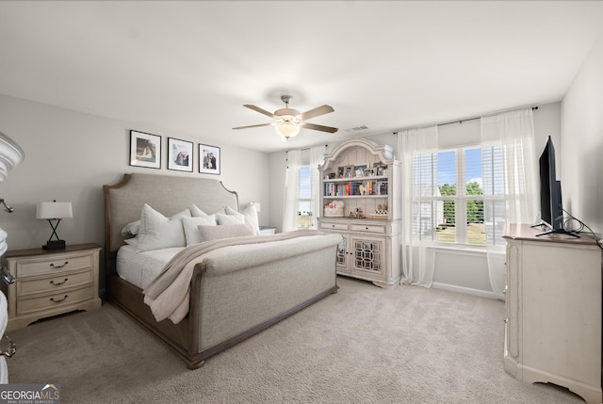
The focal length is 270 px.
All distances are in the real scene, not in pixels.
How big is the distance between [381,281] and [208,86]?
3.45 metres

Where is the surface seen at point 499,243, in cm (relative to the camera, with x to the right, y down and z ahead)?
(259, 54, 354)

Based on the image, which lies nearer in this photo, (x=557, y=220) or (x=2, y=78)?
(x=557, y=220)

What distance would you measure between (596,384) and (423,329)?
1.20 meters

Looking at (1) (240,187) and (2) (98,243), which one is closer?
(2) (98,243)

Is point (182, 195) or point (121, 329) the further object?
point (182, 195)

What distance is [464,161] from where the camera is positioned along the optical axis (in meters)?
3.86

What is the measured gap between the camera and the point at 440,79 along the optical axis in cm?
262

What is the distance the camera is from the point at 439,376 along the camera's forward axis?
202 centimetres

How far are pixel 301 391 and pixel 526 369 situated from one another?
64.4 inches

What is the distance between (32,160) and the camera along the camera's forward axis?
3.18m

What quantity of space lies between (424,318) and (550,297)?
131 cm

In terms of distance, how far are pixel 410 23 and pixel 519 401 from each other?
262 centimetres

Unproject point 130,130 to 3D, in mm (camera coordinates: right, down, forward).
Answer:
(-2522, -1056, 3996)

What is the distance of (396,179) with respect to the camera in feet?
13.8

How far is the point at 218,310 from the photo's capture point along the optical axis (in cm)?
223

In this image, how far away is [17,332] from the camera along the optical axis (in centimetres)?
264

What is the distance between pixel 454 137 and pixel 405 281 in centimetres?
227

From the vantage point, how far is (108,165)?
3.79m

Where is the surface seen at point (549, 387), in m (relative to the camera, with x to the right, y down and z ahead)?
(1.75, 1.31, 1.91)

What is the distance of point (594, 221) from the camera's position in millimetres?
2145

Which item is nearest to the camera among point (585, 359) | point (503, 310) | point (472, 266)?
point (585, 359)

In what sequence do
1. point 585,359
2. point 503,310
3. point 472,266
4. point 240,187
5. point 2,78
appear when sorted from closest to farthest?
point 585,359 → point 2,78 → point 503,310 → point 472,266 → point 240,187
